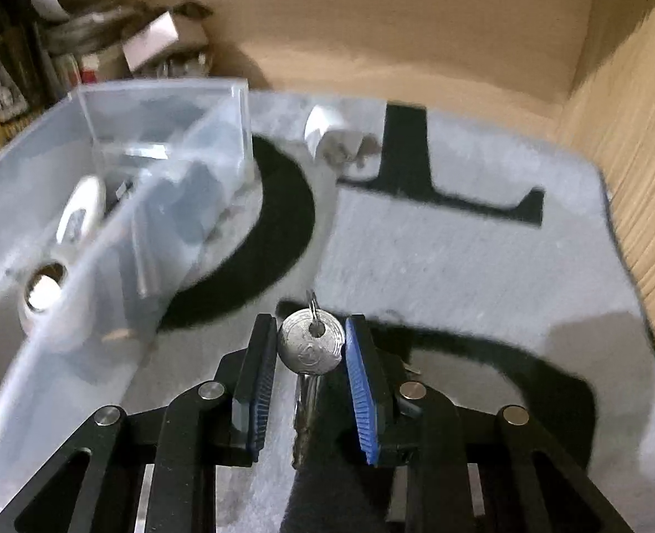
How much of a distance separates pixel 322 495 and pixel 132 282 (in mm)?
123

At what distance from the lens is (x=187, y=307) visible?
174mm

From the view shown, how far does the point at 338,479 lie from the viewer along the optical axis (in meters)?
0.125

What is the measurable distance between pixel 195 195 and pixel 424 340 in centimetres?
14.5

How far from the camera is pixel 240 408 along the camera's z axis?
73mm

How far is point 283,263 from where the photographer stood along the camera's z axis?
0.646 ft

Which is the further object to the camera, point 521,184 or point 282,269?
point 521,184

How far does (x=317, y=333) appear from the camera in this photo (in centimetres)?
12.1

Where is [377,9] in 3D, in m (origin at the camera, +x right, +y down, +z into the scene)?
(0.056, -0.263, 0.277)

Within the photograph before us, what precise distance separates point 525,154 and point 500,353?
7.93 inches

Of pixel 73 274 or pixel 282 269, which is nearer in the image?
pixel 73 274

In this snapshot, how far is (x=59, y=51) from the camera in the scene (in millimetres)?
228

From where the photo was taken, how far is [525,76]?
292mm

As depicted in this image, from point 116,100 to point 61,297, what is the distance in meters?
0.196

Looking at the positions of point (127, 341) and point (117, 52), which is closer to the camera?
point (127, 341)

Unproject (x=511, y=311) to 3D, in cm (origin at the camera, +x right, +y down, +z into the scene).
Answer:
(10.9, 2.8, 18.0)

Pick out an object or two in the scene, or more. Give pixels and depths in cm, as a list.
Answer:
- bin [67,308]: 9.2 cm
- white plug adapter [329,135]: 24.1 cm
- grey mat [455,253]: 20.7 cm

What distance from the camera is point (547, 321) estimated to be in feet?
0.572
